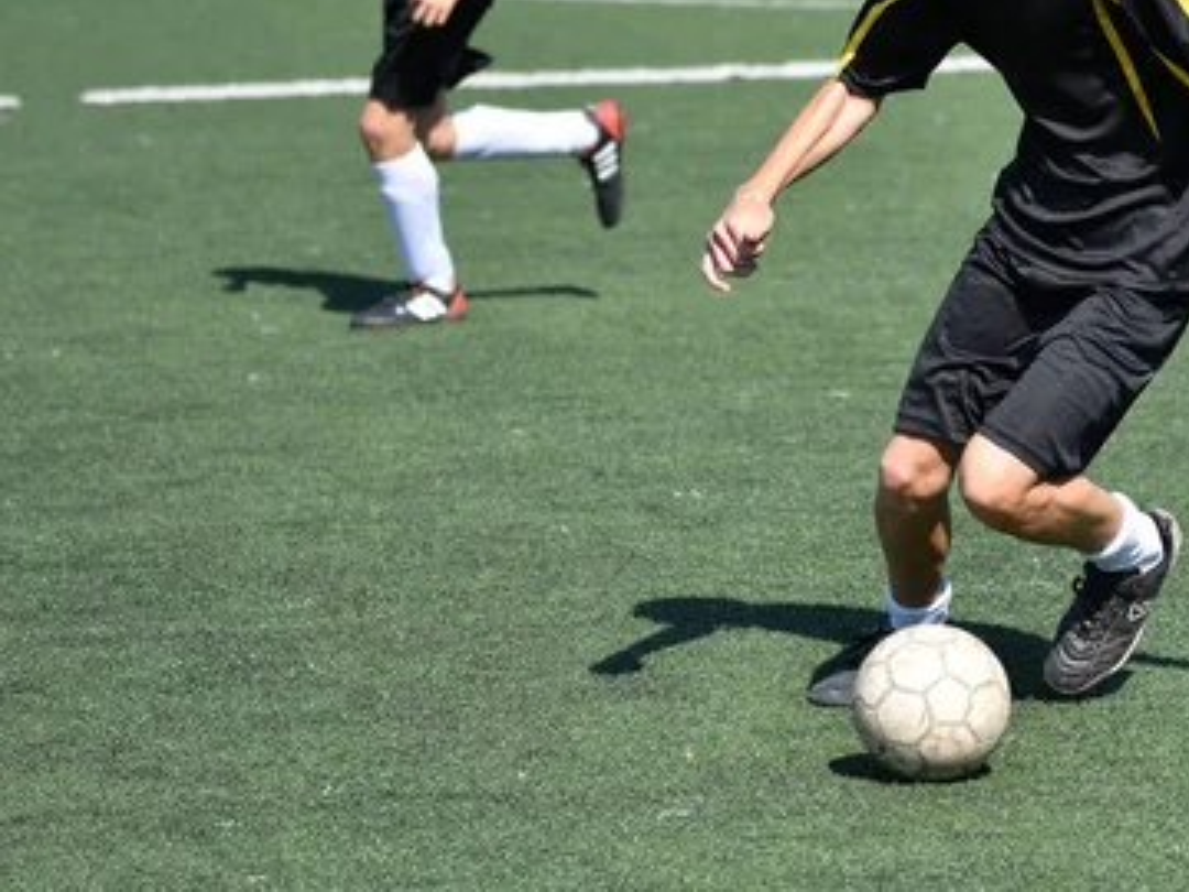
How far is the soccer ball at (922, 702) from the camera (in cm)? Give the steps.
Opposite edges: (852, 702), (1012, 702)
Real span: about 26.7 cm
Span in the image = 1012 - 852 = 160 px
Focal length: about 3380 px
Distance = focal length * real span / span in the image = 3380 * 26.7 / 160 = 564.0 cm
